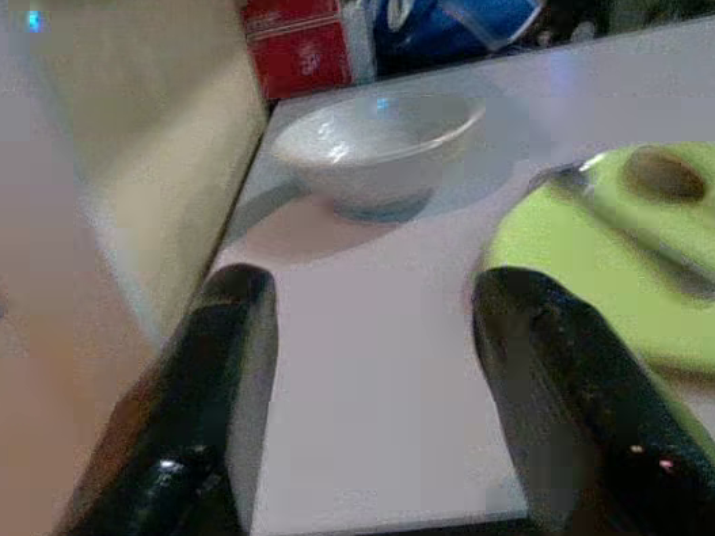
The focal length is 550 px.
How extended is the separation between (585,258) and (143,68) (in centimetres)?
35.4

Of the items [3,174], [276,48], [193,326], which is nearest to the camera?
[193,326]

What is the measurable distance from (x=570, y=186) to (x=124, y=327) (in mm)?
320

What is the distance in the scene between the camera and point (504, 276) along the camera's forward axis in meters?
0.097

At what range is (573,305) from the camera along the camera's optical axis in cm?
8.1

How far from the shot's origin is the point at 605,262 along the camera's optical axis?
313mm

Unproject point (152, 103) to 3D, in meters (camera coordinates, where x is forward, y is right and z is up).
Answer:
(0.431, -0.166, 0.133)

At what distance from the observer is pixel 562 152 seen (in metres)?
0.454

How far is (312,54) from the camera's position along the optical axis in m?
0.809

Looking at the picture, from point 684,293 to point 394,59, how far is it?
0.680 metres

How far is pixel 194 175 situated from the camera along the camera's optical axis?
497 mm

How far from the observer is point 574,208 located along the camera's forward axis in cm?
36.3

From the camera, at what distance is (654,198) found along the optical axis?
354 mm

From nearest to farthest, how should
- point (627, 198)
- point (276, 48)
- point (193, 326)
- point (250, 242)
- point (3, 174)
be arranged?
point (193, 326) < point (3, 174) < point (627, 198) < point (250, 242) < point (276, 48)

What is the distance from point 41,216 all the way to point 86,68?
0.101 metres

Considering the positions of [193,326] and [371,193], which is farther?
[371,193]

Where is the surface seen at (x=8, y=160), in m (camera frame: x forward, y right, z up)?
(0.300, -0.198, 0.061)

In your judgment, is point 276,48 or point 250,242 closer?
point 250,242

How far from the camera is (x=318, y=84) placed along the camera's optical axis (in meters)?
0.829

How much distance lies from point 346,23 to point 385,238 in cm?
52.7

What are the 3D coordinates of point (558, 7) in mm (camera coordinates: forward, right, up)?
(1004, 370, 481)

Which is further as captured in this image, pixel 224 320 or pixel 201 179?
pixel 201 179

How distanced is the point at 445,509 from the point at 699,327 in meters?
0.146
